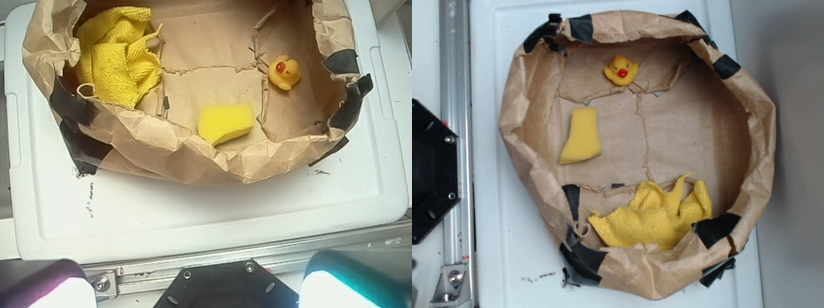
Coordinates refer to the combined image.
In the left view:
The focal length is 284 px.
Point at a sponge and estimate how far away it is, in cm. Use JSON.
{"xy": [226, 123], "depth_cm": 26.6}
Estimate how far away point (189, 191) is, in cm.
28.2
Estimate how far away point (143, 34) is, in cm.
28.7
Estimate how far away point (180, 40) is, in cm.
29.7
